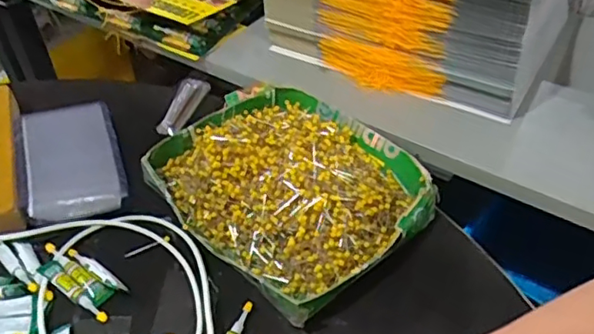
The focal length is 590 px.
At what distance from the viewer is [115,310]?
1.760ft

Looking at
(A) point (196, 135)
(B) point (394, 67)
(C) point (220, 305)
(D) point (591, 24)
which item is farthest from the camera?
(D) point (591, 24)

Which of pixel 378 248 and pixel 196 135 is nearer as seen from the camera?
pixel 378 248

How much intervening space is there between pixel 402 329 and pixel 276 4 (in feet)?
1.520

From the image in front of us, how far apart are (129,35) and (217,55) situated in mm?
163

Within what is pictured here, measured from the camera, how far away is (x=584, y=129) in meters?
0.702

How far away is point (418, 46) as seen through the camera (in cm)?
70.4

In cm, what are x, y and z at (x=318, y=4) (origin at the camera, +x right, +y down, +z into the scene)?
(2.7, -20.5, 74.8)

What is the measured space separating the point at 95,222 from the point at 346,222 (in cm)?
25.4

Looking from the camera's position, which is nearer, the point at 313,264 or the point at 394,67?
the point at 313,264

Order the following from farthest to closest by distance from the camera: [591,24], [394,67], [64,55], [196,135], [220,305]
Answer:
[64,55] → [591,24] → [394,67] → [196,135] → [220,305]

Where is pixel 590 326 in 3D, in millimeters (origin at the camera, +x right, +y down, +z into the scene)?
(169, 92, 341)

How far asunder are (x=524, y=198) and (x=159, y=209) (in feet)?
1.265

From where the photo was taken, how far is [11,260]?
0.570 m

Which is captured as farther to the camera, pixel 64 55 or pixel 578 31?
pixel 64 55

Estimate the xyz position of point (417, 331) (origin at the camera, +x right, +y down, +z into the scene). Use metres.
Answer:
(0.103, 0.141, 0.509)

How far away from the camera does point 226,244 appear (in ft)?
1.865

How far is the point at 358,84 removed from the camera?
0.774 meters

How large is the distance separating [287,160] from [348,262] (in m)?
0.121

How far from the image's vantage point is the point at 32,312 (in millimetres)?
525

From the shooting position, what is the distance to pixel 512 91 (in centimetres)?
67.8

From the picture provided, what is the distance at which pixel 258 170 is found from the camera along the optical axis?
0.599 meters

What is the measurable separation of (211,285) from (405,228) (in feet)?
0.608
